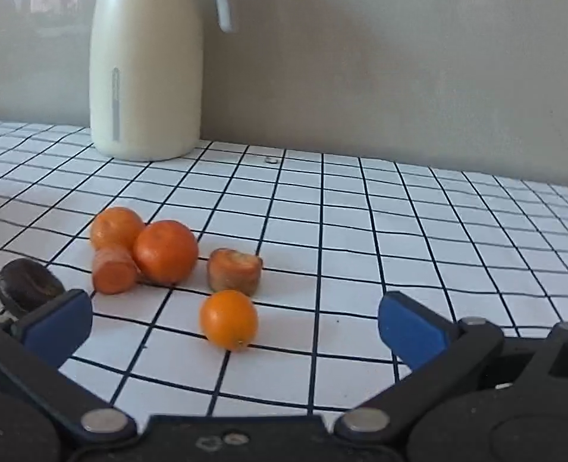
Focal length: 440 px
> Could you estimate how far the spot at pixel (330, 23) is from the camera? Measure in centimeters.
Approx. 51.1 cm.
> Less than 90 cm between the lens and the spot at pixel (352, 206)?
Yep.
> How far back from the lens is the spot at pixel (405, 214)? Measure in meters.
Approx. 0.428 m.
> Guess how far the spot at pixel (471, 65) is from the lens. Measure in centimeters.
Approx. 51.6 cm.
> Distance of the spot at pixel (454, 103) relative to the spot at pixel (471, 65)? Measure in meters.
Approx. 0.057 m.
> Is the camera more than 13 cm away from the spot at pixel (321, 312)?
Yep.
